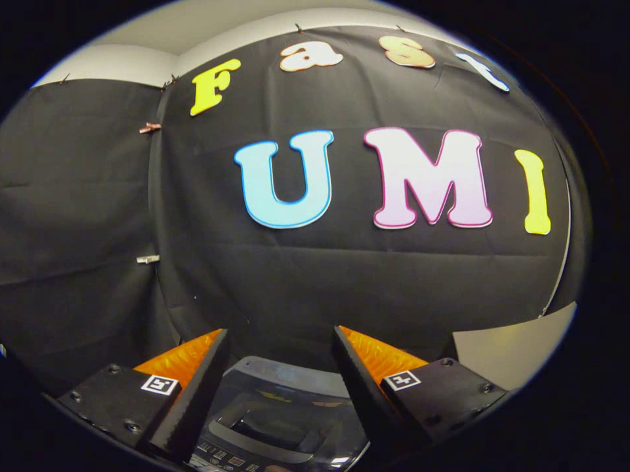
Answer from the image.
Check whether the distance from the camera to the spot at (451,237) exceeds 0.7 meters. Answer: No
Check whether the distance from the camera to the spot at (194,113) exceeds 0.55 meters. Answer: Yes
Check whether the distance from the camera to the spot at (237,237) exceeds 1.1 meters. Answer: No
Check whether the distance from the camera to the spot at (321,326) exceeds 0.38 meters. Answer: Yes
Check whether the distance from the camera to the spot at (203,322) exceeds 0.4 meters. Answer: Yes
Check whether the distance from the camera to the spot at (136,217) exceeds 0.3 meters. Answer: Yes
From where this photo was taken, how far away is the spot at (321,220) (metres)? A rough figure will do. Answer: 0.62
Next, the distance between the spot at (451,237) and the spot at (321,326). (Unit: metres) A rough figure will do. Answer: 0.52
